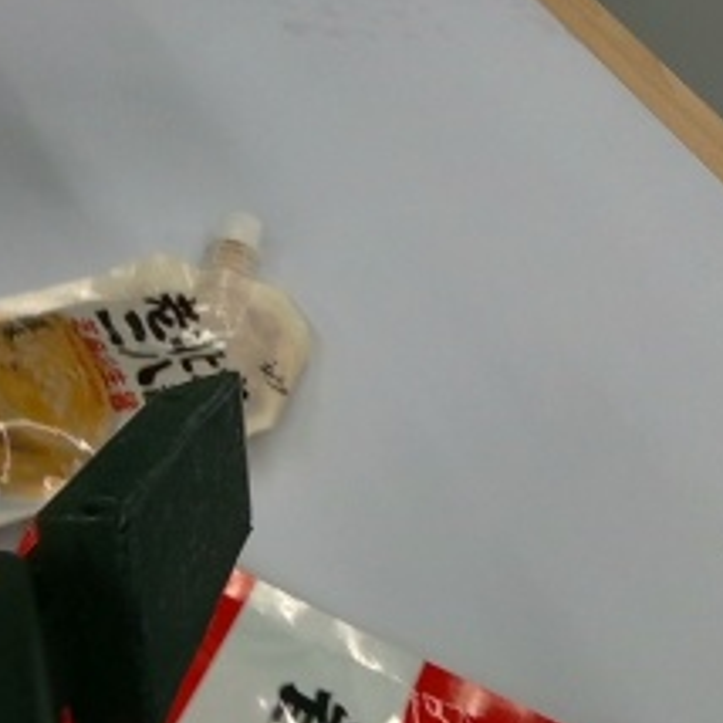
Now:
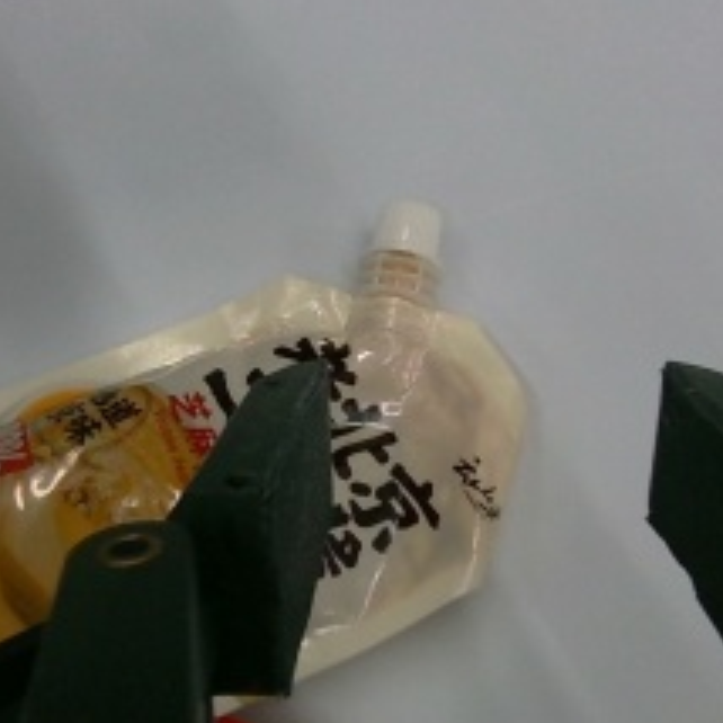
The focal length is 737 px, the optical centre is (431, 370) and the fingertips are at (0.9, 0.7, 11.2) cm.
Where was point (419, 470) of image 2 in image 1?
[238, 371]
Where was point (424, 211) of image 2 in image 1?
[251, 220]
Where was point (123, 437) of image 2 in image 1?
[40, 338]
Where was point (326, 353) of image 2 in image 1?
[179, 302]
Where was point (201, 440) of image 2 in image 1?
[92, 344]
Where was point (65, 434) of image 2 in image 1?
[0, 333]
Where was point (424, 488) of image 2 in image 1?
[241, 380]
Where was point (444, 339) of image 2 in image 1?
[260, 298]
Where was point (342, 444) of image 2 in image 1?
[188, 355]
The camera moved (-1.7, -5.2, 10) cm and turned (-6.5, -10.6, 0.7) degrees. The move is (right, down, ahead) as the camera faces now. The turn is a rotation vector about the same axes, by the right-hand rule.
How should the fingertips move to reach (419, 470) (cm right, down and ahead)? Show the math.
Match in image 1: (238, 371)
Lens distortion: small
With the camera's turn undone = (238, 371) rotated by (6.5, 10.6, -0.7) degrees = (377, 290)
Shift in y = 290 - 470 = -180 px
Pixels from centre = 290 - 370 = -80 px
Depth = (focal length * move down - pixels from centre * move ahead) / shift = (737 * (-5.2) - (-80) * 10) / (-180) = (-3832.4 - (-800)) / (-180) = -3032.4 / (-180) = 16.8 cm
Right of the camera = (x - centre x) * depth / focal length = (419 - 431) * 16.8 / 737 = -0.3 cm
Down from the camera = (y - centre y) * depth / focal length = (470 - 370) * 16.8 / 737 = 2.3 cm
From the fingertips = (right, down, depth) - fingertips = (-0.3, 2.3, 16.8) - (0.9, 0.7, 11.2) = (-1.2, 1.6, 5.6) cm
Would closing now pinch that exact spot? no
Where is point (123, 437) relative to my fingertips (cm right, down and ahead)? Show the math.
Match in image 1: (40, 338)
Lens distortion: small
With the camera's turn undone = (40, 338) rotated by (6.5, 10.6, -0.7) degrees = (197, 263)
Shift in y = 263 - 437 = -174 px
Pixels from centre = 263 - 370 = -107 px
Depth = (focal length * move down - pixels from centre * move ahead) / shift = (737 * (-5.2) - (-107) * 10) / (-174) = (-3832.4 - (-1070)) / (-174) = -2762.4 / (-174) = 15.9 cm
Right of the camera = (x - centre x) * depth / focal length = (123 - 431) * 15.9 / 737 = -6.6 cm
Down from the camera = (y - centre y) * depth / focal length = (437 - 370) * 15.9 / 737 = 1.4 cm
From the fingertips = (right, down, depth) - fingertips = (-6.6, 1.4, 15.9) - (0.9, 0.7, 11.2) = (-7.5, 0.7, 4.7) cm
Would closing now pinch that exact spot? no
